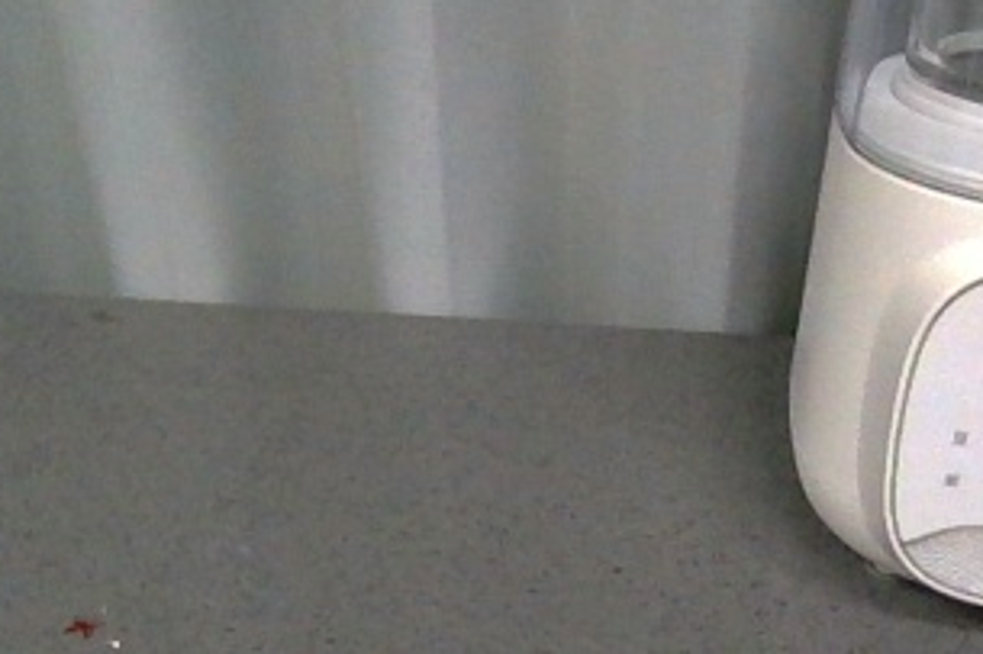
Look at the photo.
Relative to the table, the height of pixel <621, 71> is 5.6 inches.
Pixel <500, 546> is 0.0 inches above the table.
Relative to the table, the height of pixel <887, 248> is 5.6 inches.
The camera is 11.4 inches above the table.
